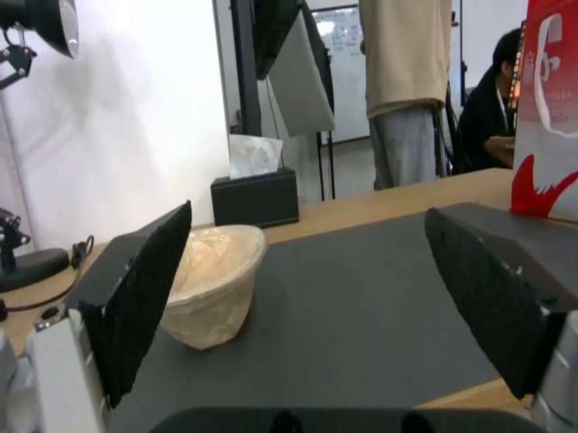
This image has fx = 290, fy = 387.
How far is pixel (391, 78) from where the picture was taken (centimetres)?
124.8cm
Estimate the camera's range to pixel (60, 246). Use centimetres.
78.6cm
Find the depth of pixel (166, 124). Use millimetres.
784mm
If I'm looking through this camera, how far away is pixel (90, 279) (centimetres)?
8.4cm
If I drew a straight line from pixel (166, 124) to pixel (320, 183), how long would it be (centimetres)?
228.3cm
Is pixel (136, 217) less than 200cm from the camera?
Yes
